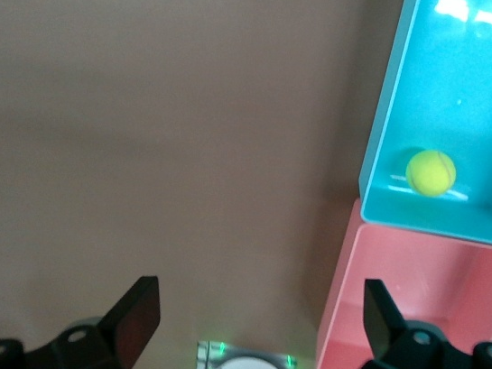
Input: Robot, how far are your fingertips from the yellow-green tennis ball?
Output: 14.9 inches
